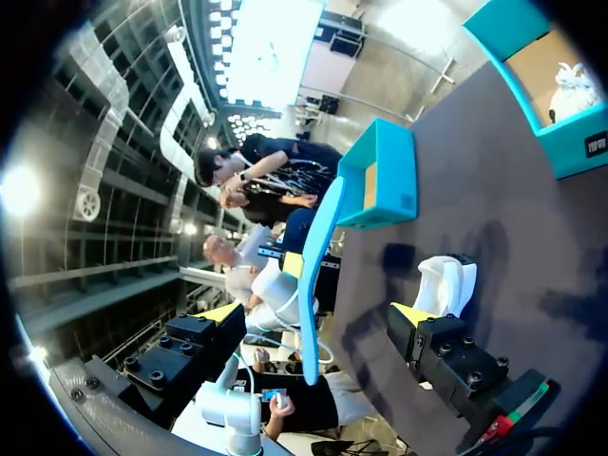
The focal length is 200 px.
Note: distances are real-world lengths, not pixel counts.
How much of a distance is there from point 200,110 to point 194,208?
3143mm

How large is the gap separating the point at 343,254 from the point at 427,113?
2.591 feet

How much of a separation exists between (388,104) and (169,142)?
192.26 inches

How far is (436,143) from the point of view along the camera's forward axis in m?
0.445

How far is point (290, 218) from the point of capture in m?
0.343

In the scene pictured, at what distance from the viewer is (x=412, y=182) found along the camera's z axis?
0.525 m

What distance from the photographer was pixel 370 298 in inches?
27.64

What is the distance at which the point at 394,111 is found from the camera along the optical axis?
2080 millimetres

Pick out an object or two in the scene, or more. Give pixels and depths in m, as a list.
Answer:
- shoe (446, 280): 0.288 m
- insole (307, 294): 0.202 m

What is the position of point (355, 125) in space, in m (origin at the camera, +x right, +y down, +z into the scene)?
(0.749, -2.107, 3.465)

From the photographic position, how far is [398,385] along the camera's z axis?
0.416m

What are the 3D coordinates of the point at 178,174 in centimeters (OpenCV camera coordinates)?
(-405.0, -172.5, 461.2)

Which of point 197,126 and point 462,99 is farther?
point 197,126

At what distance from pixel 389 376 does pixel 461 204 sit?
1.721 ft

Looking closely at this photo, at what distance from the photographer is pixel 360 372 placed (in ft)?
2.077

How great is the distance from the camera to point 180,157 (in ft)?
13.786

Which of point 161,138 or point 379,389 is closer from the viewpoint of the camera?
point 379,389

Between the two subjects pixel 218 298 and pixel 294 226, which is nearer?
pixel 294 226
